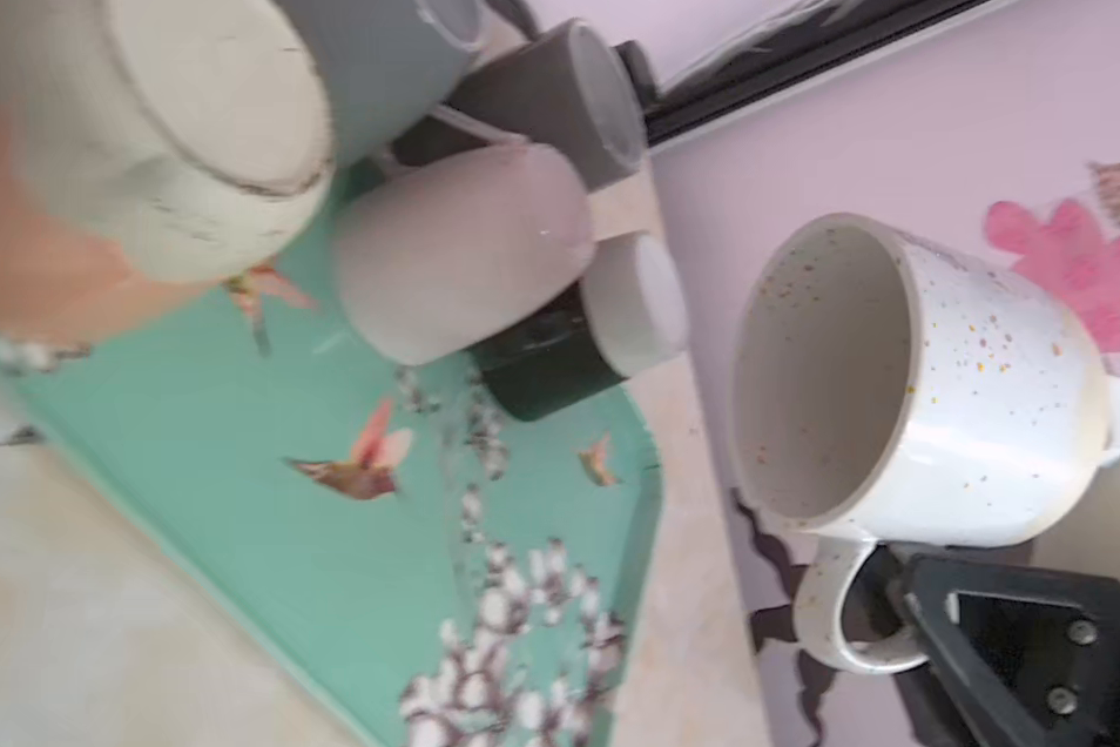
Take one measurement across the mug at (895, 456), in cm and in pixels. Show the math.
Actual span ≈ 11.7 cm
Edge pixels: (820, 660), (970, 258)
Span in pixels = sqrt((970 - 820)^2 + (660 - 258)^2) = 429 px
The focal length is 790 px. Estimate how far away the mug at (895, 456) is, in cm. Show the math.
Depth = focal length * actual span / span in pixels = 790 * 11.7 / 429 = 21.5 cm
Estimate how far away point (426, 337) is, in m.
0.36
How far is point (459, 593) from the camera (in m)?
0.38
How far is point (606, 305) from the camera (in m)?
0.41
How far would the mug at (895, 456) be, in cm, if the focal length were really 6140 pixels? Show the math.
Depth = focal length * actual span / span in pixels = 6140 * 11.7 / 429 = 167.5 cm
